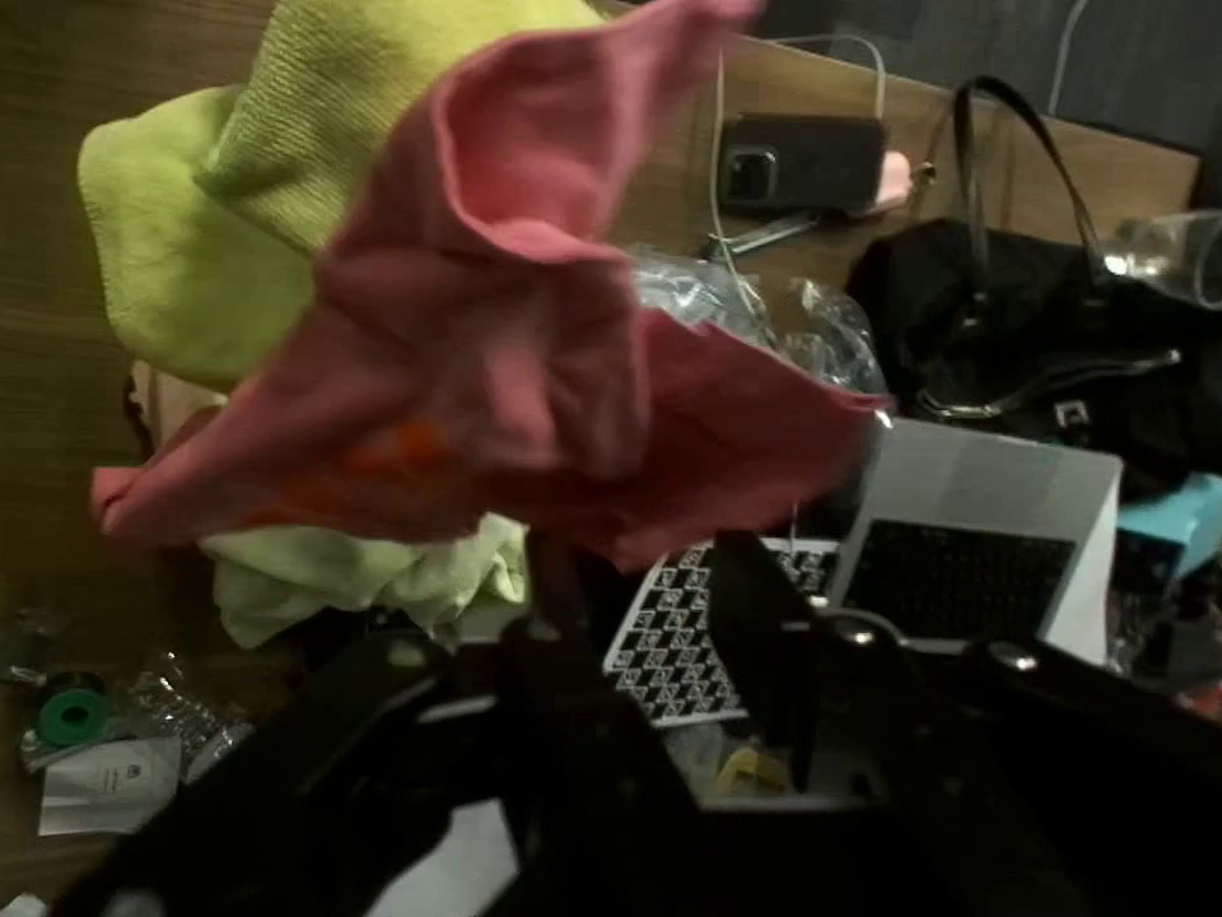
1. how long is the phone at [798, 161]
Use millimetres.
137 millimetres
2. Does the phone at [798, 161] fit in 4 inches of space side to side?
yes
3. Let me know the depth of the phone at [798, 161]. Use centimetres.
74.9 centimetres
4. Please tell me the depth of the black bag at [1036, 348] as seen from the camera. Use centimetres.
85.5 centimetres
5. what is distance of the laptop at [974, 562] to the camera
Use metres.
0.894 metres
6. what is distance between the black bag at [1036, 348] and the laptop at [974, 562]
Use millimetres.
207 millimetres
